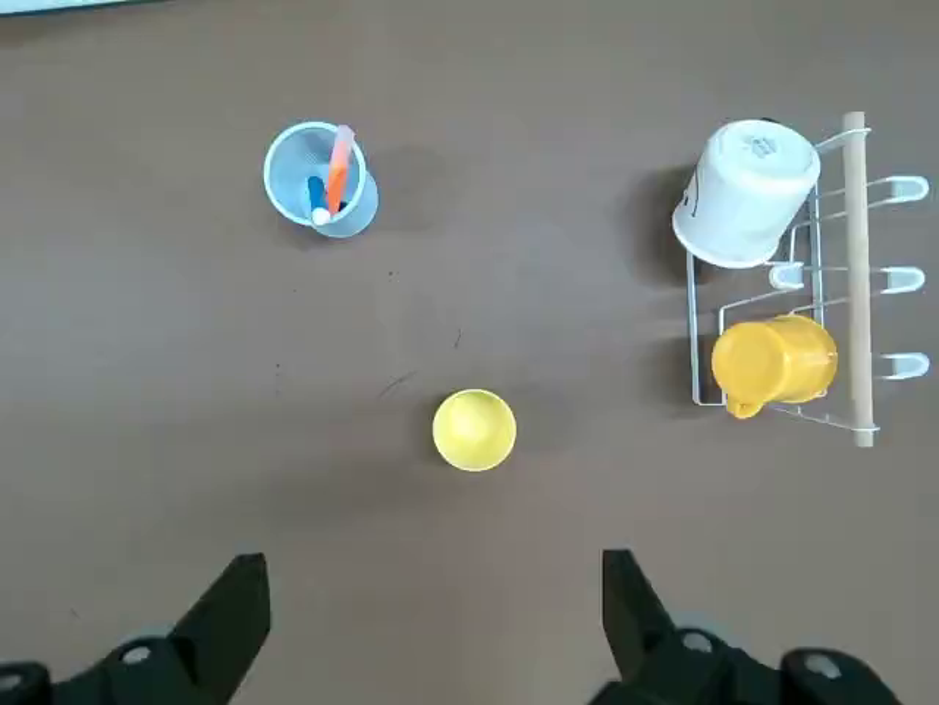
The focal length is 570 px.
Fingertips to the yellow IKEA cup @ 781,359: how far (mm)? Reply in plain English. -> roughly 374 mm
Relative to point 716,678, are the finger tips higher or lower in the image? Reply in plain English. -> The finger tips are higher in the image.
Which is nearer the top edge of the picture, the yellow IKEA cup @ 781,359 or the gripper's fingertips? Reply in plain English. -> The yellow IKEA cup @ 781,359 is closer to the top edge than the gripper's fingertips.
